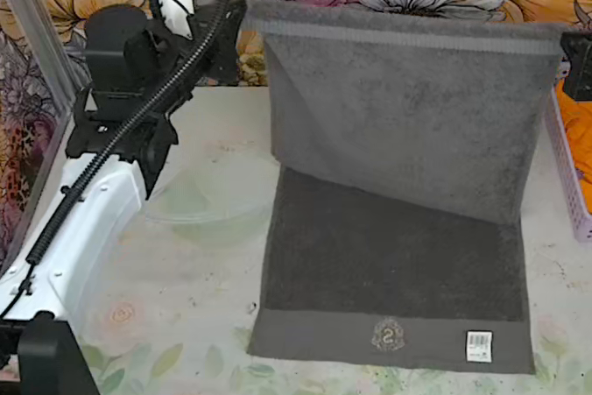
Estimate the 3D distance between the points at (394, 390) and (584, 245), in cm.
37.7
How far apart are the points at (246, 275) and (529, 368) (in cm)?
42.5
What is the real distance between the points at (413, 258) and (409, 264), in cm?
1.8
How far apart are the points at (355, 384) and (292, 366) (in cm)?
8.8
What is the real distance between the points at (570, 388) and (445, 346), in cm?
17.4
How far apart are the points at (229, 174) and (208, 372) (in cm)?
34.0
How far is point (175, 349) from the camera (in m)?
0.92
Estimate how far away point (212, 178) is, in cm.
112.1
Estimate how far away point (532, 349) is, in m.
0.92
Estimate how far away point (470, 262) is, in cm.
100.6
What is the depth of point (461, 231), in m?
1.03
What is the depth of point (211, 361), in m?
0.91
